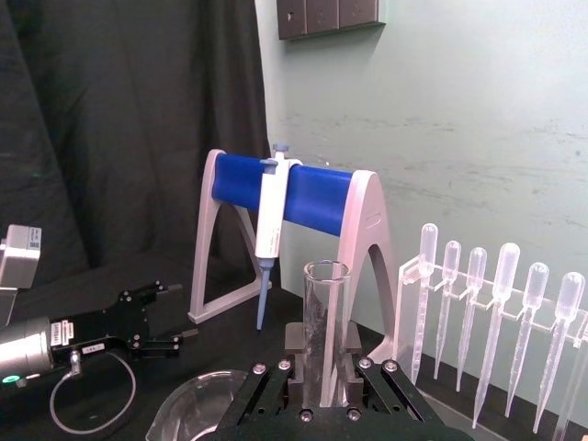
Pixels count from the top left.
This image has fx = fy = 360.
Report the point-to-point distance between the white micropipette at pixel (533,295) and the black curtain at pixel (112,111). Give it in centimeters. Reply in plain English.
The distance of the white micropipette at pixel (533,295) from the black curtain at pixel (112,111) is about 78.5 centimetres.
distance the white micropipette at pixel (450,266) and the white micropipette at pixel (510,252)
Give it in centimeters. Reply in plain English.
The vector from the white micropipette at pixel (450,266) to the white micropipette at pixel (510,252) has a length of 5.8 centimetres.
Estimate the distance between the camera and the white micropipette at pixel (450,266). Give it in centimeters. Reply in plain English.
The white micropipette at pixel (450,266) lies at roughly 33.7 centimetres from the camera.
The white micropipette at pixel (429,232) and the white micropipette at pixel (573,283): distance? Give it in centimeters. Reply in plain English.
Measured point to point, the white micropipette at pixel (429,232) and the white micropipette at pixel (573,283) are 11.6 centimetres apart.
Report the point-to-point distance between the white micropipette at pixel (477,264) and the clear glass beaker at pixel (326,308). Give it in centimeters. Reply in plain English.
Taking depth into account, the white micropipette at pixel (477,264) and the clear glass beaker at pixel (326,308) are 24.3 centimetres apart.
